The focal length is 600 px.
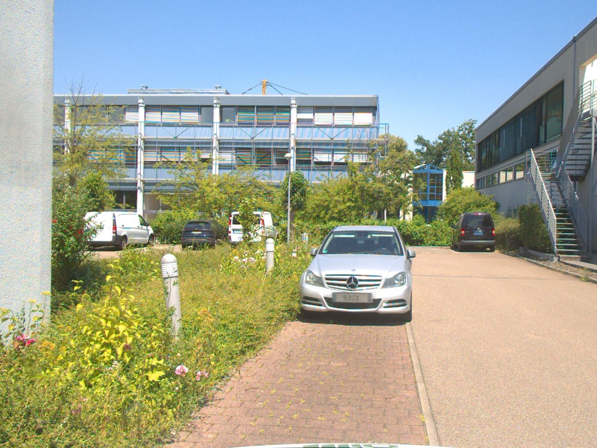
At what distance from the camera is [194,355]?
613 cm

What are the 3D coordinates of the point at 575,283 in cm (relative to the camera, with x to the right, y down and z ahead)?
(730, 149, 1567)

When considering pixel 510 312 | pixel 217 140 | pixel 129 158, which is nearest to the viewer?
pixel 510 312

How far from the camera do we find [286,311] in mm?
9563

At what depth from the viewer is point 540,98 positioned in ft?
111

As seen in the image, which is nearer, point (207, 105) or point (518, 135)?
point (518, 135)

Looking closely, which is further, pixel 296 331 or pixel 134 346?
pixel 296 331

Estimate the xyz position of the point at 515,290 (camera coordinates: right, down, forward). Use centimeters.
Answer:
(505, 147, 1389)

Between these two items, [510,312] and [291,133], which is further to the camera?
[291,133]

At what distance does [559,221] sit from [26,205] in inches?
907

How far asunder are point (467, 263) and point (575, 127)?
6.80 m

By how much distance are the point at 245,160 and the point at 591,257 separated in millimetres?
29819

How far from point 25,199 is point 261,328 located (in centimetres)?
507

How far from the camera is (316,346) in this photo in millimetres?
7599

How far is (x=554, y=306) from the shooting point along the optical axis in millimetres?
11216

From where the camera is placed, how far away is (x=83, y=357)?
4.64m

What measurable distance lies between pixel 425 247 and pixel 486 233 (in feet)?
14.3

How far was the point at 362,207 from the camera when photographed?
3473cm

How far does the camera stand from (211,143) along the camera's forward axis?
47.0 meters

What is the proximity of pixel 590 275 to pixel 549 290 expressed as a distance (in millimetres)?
3556

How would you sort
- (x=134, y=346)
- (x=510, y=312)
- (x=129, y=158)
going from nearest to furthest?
(x=134, y=346) → (x=510, y=312) → (x=129, y=158)

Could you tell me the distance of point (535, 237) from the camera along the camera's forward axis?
2475 centimetres

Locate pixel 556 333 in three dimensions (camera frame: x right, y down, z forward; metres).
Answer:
(3.70, 1.50, 8.55)
